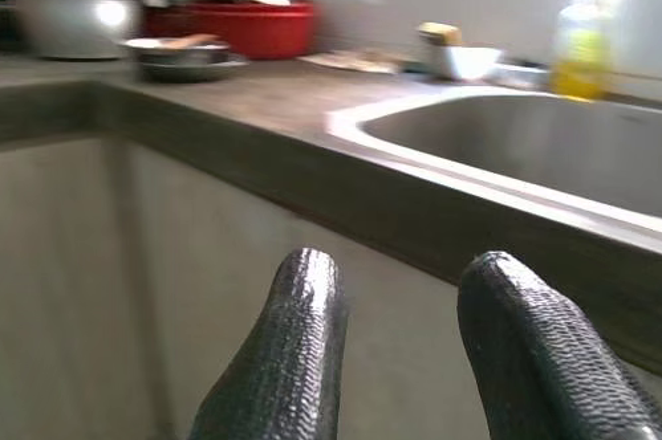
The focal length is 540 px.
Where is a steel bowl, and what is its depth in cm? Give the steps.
Pixel: (147, 49)
Endpoints: (129, 50), (228, 54)
Span in the image = √((228 - 129)² + (54 - 50)²) = 99 px
Physical span ≈ 14.7 cm
Distance = focal length · physical span / span in the image = 540 · 14.7 / 99 = 80.2 cm
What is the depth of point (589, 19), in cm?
76.7
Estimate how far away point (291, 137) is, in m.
0.52
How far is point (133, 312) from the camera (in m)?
0.99
